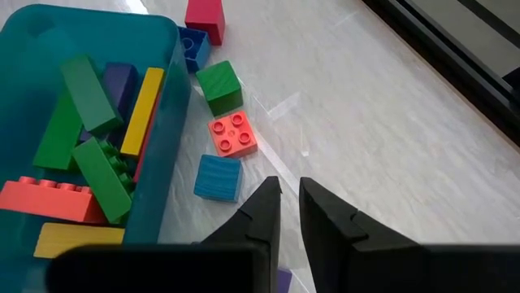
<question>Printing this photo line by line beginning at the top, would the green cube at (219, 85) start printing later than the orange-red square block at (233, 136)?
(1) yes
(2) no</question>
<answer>2</answer>
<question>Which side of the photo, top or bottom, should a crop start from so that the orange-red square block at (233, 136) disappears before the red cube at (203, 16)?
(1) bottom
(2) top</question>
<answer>1</answer>
